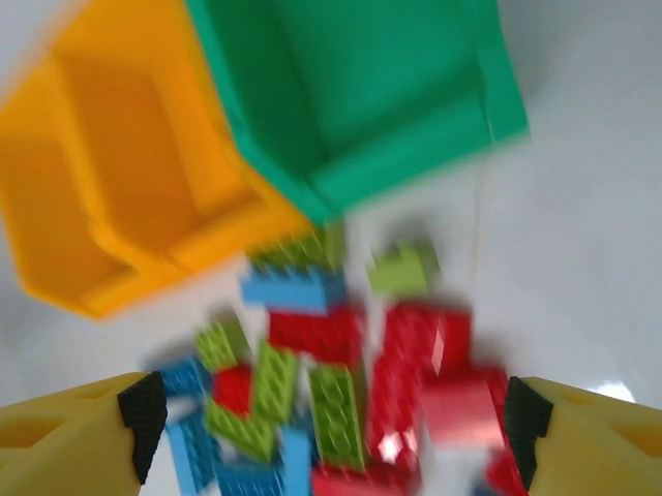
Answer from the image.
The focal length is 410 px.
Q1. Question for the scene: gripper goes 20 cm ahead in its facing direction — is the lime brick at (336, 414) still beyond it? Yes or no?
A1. no

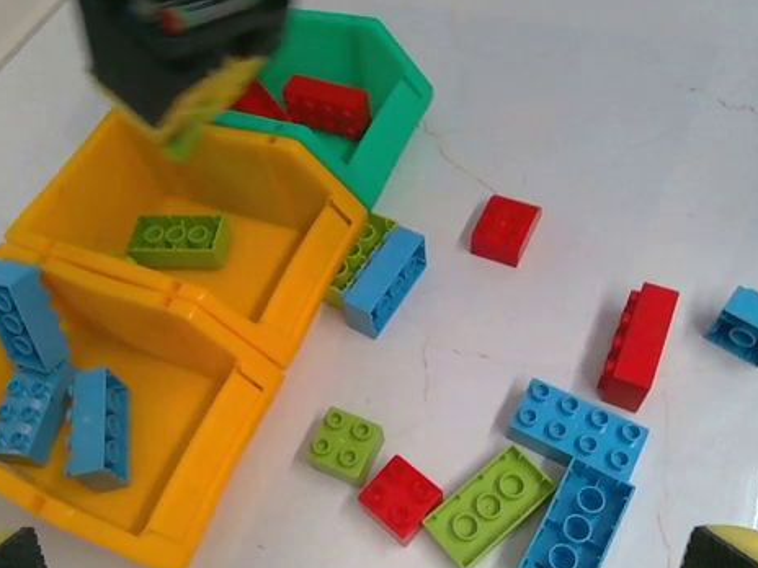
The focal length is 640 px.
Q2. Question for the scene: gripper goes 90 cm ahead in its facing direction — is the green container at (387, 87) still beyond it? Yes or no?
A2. no

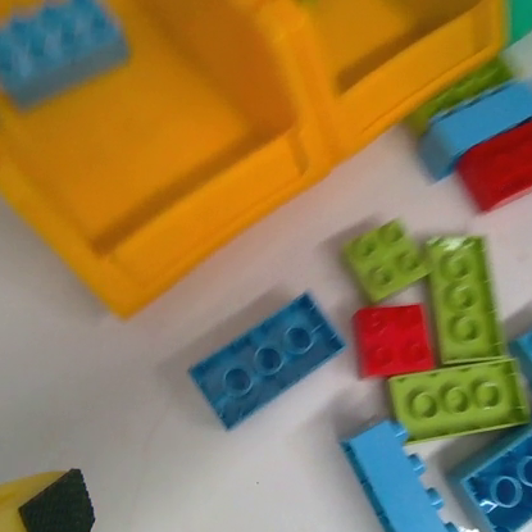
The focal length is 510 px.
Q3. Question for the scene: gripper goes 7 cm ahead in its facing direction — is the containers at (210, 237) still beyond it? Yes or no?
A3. yes

